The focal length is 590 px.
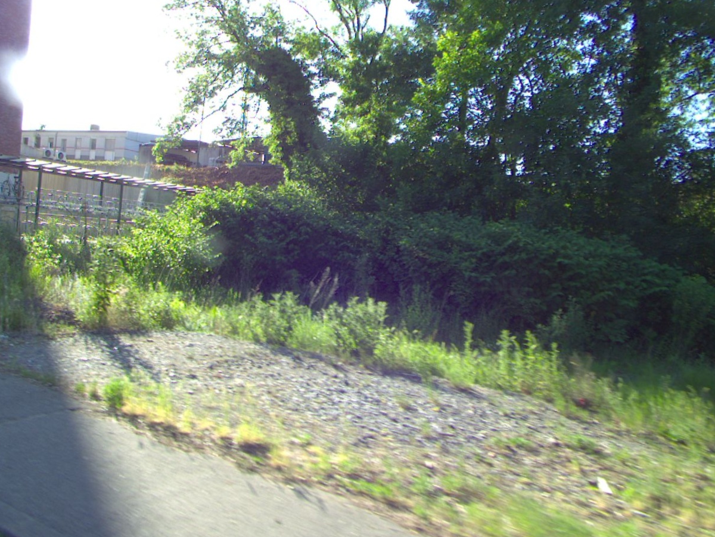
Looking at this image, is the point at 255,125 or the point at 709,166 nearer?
the point at 709,166

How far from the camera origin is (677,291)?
54.5 ft

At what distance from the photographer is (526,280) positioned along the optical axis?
16.7m

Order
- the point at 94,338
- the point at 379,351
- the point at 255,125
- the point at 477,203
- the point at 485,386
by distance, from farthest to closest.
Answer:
the point at 255,125
the point at 477,203
the point at 379,351
the point at 485,386
the point at 94,338

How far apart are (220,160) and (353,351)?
41988 millimetres

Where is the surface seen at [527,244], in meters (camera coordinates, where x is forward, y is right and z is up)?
(16.34, 4.41, 0.61)

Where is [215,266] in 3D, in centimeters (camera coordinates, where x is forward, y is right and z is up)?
(1932, -477, 7)

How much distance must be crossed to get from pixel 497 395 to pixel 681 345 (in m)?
11.1

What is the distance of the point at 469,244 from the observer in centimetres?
1730

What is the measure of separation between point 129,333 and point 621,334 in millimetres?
12618

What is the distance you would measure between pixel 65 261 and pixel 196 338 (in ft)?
40.9

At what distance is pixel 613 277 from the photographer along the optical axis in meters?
16.9

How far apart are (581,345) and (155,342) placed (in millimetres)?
11680

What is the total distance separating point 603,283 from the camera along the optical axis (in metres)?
16.4

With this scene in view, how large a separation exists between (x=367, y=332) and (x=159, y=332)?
3.21 meters

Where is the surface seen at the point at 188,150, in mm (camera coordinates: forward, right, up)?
(59306, -17622, 11804)

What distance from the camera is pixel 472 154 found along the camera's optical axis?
22.9 metres

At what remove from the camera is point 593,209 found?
1928cm

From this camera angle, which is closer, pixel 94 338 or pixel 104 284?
pixel 94 338

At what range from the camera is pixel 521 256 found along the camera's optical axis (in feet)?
53.1

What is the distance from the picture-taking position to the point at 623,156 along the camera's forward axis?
22174 mm

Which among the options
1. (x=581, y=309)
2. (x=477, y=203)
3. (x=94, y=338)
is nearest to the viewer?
(x=94, y=338)
